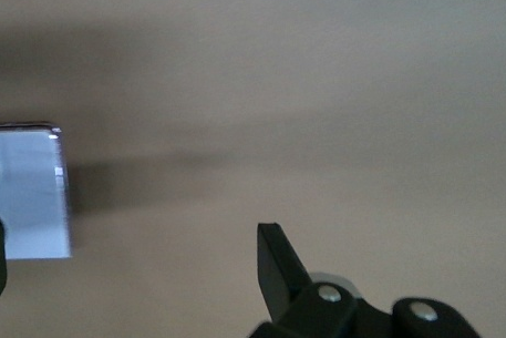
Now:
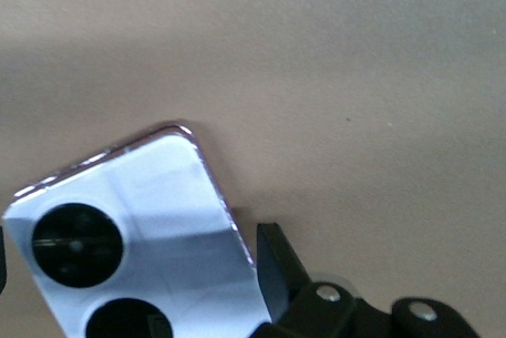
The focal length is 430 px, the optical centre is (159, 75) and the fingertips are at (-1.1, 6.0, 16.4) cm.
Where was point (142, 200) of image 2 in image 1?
[16, 160]
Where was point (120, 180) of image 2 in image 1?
[8, 144]
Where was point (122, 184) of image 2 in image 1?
[8, 147]
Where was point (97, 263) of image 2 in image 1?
out of view
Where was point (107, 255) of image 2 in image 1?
out of view
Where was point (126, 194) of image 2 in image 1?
[9, 153]
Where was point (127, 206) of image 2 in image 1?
[6, 160]
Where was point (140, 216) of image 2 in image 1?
[12, 168]
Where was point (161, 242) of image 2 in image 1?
[22, 183]
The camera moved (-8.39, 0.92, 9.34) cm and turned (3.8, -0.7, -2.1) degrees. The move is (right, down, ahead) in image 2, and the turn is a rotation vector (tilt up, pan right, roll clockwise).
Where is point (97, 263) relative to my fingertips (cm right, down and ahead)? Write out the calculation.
Match in image 1: out of view, so can't triangulate
Depth ~ 14.8 cm
Right of the camera = (x - centre x) * depth / focal length = (97 - 159) * 14.8 / 430 = -2.1 cm
Down from the camera = (y - centre y) * depth / focal length = (263 - 75) * 14.8 / 430 = 6.5 cm
Offset = (right, down, depth) - fingertips = (-2.1, 6.5, 14.8) - (-1.1, 6.0, 16.4) = (-1.0, 0.5, -1.6) cm
Between the fingers? yes
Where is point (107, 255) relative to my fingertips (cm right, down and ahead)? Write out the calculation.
Match in image 1: out of view, so can't triangulate
Depth ~ 14.8 cm
Right of the camera = (x - centre x) * depth / focal length = (107 - 159) * 14.8 / 430 = -1.8 cm
Down from the camera = (y - centre y) * depth / focal length = (255 - 75) * 14.8 / 430 = 6.2 cm
Offset = (right, down, depth) - fingertips = (-1.8, 6.2, 14.8) - (-1.1, 6.0, 16.4) = (-0.7, 0.2, -1.6) cm
Between the fingers? yes
